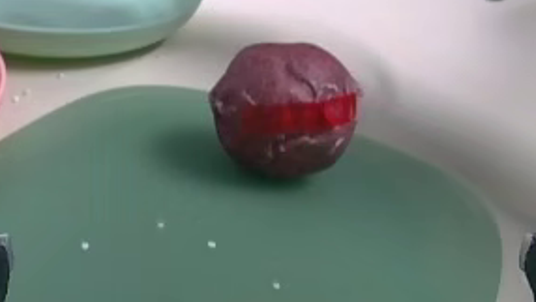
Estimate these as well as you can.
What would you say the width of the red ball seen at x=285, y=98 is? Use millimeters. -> Around 59 millimeters
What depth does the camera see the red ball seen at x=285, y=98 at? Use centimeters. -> Around 29.2 centimeters
